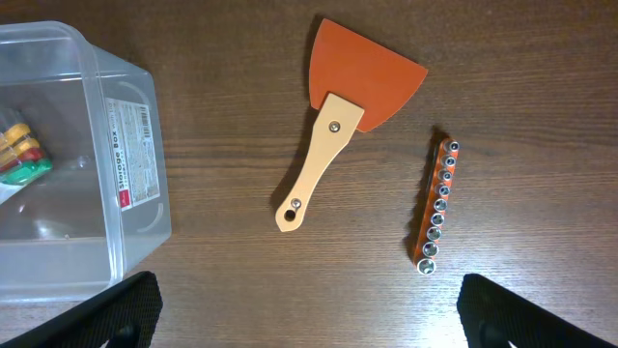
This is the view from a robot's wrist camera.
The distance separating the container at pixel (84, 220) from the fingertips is 0.319 metres.
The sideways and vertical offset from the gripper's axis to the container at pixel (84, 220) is 0.228 metres to the left and 0.105 metres down.
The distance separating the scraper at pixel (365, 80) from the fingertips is 0.213 metres.
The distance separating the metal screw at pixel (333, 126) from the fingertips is 0.197 metres.
